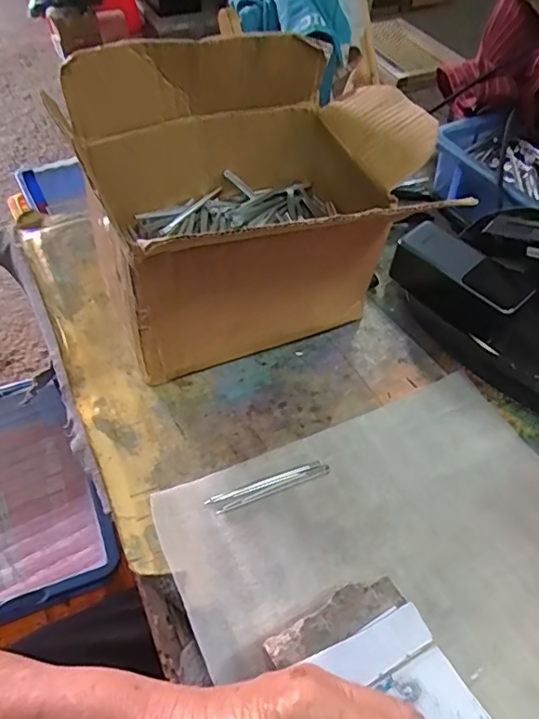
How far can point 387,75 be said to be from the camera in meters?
1.197

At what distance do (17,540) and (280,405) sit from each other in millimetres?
391

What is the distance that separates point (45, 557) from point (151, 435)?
30.1cm

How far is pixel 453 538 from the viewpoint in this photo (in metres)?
0.399

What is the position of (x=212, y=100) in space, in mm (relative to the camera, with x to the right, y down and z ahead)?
(-47, -213, 443)

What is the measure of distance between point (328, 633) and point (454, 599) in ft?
0.351

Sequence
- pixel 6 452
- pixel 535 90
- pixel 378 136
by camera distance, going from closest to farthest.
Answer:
pixel 378 136 < pixel 535 90 < pixel 6 452

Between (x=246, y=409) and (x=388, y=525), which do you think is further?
(x=246, y=409)

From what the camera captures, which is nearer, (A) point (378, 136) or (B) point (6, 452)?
(A) point (378, 136)

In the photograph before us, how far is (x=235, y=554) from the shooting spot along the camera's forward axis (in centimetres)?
38.2

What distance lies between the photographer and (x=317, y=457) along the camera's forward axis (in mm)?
432

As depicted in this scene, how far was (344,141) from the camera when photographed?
448 millimetres

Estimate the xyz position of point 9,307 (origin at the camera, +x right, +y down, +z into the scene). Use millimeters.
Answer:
(-566, -112, 1174)

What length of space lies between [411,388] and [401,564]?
15.6 centimetres

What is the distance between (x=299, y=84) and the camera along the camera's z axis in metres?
0.449

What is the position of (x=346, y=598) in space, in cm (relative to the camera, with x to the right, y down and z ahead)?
(4.7, 14.7, 33.1)

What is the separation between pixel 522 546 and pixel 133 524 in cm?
28.6

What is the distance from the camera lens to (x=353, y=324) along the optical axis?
1.711 ft

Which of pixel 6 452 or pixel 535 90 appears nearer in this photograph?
pixel 535 90

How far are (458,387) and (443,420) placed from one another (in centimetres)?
3.7

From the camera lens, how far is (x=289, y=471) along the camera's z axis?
42.1cm

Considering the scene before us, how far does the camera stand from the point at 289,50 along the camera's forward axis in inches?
16.41

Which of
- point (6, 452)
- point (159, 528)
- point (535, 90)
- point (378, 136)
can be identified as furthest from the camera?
point (6, 452)
